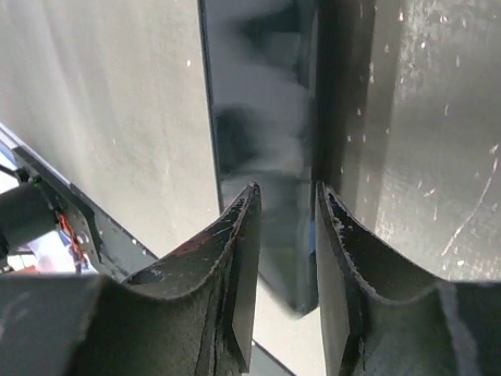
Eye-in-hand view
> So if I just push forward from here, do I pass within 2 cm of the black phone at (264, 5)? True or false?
false
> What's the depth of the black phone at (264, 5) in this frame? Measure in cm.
Estimated at 14.9 cm.
